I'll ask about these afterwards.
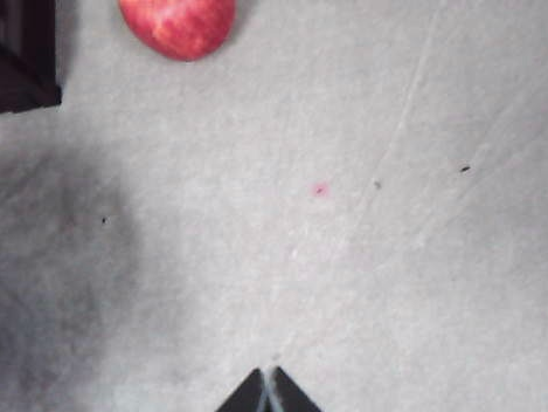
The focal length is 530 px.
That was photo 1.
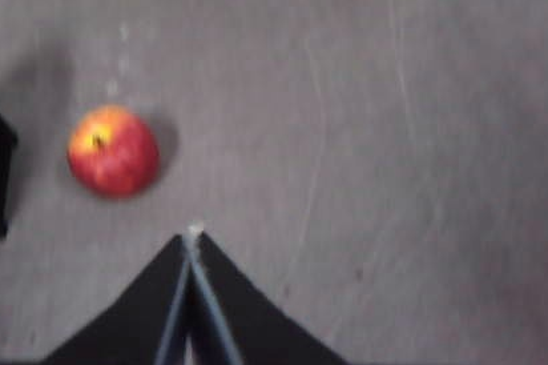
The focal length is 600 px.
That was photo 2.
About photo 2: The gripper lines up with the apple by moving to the left.
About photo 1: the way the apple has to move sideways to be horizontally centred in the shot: right.
